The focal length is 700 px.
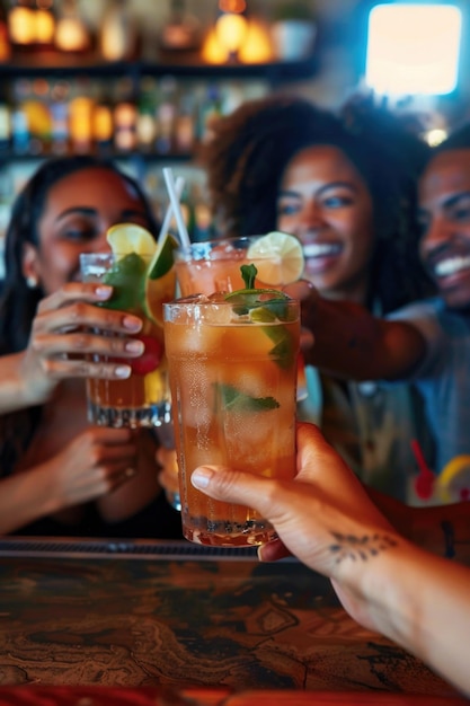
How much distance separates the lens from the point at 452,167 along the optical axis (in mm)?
2293

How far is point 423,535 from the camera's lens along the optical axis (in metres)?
1.19

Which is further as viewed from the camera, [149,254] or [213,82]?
[213,82]

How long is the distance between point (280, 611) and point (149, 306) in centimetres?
55

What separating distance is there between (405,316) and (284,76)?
2.62m

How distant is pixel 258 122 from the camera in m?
2.54

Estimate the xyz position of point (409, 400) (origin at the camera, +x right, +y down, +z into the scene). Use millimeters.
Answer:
(559, 153, 2240)

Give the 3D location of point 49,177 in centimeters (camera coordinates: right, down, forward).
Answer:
(-55, -52, 206)

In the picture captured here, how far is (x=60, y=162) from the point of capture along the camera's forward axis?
6.89 feet

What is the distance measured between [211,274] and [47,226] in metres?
1.00

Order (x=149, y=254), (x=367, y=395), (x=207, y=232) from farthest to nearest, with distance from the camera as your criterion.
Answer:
(x=207, y=232) → (x=367, y=395) → (x=149, y=254)

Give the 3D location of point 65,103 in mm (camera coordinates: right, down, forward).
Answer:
(-1016, -1501, 4211)

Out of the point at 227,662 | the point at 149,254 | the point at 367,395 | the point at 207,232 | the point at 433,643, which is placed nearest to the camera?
the point at 433,643

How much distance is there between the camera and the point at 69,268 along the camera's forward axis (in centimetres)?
194

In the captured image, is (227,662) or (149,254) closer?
(227,662)

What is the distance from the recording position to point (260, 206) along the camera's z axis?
2488 mm

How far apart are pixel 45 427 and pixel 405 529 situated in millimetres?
1154

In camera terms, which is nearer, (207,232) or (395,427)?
(395,427)

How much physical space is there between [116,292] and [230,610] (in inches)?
22.4

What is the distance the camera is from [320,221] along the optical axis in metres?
2.33

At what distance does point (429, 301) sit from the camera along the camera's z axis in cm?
232

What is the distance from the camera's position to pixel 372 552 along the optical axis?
64 cm

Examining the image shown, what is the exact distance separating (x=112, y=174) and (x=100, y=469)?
2.97 feet
